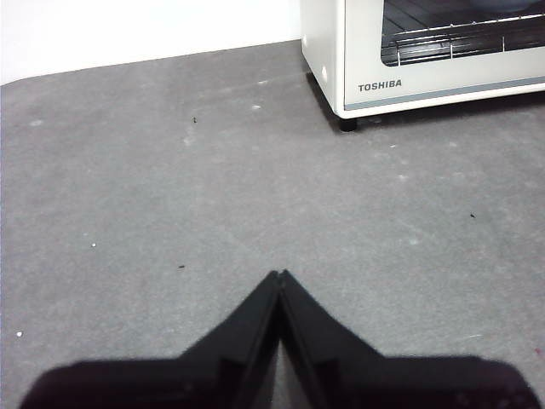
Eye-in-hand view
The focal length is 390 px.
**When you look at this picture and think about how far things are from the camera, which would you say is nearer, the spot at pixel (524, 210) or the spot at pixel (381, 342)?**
spot at pixel (381, 342)

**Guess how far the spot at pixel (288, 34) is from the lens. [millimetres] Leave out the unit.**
680

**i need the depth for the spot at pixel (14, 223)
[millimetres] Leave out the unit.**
335

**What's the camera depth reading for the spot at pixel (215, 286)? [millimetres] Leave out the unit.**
259

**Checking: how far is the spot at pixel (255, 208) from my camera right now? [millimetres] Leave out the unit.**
321

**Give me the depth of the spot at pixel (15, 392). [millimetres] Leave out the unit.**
211

